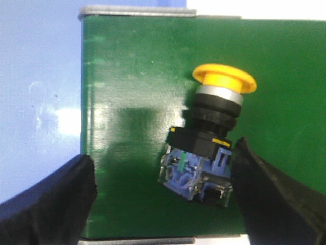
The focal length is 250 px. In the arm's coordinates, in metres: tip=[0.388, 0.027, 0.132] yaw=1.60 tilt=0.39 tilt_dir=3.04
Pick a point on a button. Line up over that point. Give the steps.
Button: pixel (213, 135)
Going straight down, the gripper lands at: (156, 164)
Gap right in the image ≈ 0.030 m
Gap up in the image ≈ 0.022 m
Image right, in the arm's axes = (cos(yaw), sin(yaw)) = (cos(1.60), sin(1.60)) = (-0.029, 1.000)
Image up, in the arm's axes = (-sin(yaw), cos(yaw)) = (-1.000, -0.029)
Move = gap right × image right + gap up × image up = 0.030 × (-0.029, 1.000) + 0.022 × (-1.000, -0.029) = (-0.023, 0.029) m
Target = tip + move = (0.388, 0.027) + (-0.023, 0.029) = (0.365, 0.056) m
Distance to move = √((-0.023)² + 0.029²) = 0.037 m
Already lined up (within 0.02 m)? 0.037 ≥ 0.02, so no
